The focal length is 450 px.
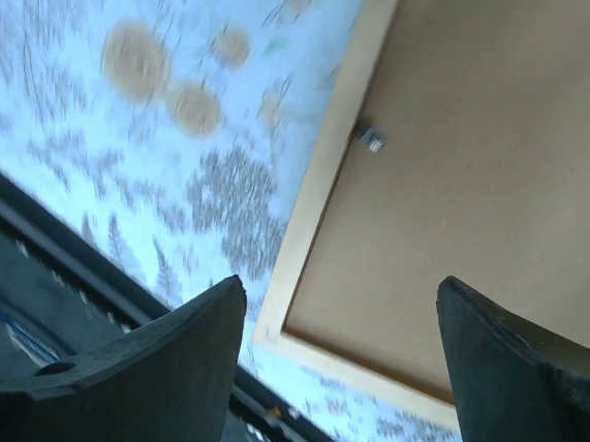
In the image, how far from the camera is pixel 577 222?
0.207m

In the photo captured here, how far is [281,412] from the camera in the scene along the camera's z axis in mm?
296

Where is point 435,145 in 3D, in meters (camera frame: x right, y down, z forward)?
(0.070, -0.038, 0.217)

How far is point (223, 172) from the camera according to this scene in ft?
0.841

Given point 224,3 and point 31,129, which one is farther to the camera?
point 31,129

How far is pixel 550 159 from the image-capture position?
20.3 cm

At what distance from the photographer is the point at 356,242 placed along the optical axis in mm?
245

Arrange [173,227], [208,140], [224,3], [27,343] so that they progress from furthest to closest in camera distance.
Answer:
1. [27,343]
2. [173,227]
3. [208,140]
4. [224,3]

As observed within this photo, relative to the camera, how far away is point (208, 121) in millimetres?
250

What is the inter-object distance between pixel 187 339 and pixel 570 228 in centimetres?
19.6

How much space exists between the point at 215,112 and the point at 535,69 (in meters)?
0.161

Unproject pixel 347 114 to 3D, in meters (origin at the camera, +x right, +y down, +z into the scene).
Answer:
(0.027, -0.054, 0.226)

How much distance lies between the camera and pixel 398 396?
26.4 cm

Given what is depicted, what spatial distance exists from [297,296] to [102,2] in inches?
7.52

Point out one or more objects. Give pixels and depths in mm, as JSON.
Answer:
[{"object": "moulding", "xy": [328, 184], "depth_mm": 240}, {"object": "board", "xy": [570, 184], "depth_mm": 203}]

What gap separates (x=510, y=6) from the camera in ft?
0.626

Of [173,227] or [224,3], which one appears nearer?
[224,3]

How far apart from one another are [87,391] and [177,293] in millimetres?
235
